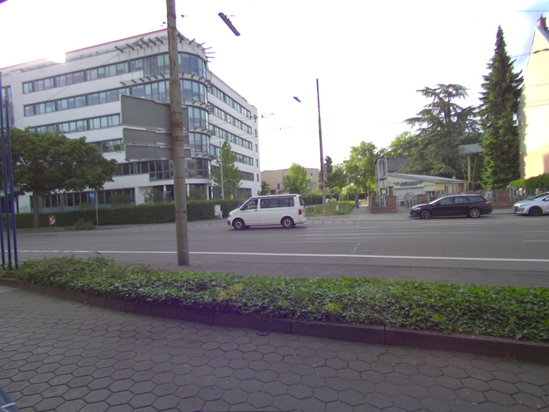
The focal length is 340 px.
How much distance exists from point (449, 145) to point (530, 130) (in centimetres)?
3885

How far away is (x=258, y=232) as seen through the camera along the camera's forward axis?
18.8 meters

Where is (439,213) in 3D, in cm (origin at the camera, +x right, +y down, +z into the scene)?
(1095, 45, 2371)

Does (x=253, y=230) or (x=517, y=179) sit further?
(x=517, y=179)

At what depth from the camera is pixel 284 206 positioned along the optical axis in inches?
792

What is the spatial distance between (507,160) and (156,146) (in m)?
43.3

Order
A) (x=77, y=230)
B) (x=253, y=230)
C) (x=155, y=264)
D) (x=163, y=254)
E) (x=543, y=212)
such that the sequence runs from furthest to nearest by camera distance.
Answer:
(x=77, y=230) > (x=543, y=212) > (x=253, y=230) > (x=163, y=254) > (x=155, y=264)

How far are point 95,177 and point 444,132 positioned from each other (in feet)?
226

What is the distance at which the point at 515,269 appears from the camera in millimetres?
7369

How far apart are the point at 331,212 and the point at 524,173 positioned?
22.6 m

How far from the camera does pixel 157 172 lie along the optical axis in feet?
150

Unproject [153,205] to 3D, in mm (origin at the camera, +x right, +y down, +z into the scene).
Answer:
(-11793, -92, 32612)

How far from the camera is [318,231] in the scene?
18.1 m

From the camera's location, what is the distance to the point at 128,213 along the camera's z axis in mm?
32397

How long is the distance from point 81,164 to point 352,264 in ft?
107

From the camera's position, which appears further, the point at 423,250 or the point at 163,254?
the point at 163,254

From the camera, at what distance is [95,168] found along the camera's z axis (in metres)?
30.9

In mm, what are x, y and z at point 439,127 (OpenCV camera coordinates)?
(36188, -16783, 78344)

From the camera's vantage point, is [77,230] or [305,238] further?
[77,230]

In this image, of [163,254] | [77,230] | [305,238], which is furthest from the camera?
[77,230]

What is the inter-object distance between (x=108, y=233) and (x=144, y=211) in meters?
7.73

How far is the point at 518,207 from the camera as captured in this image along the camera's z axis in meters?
23.1

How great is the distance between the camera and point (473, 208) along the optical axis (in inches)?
916
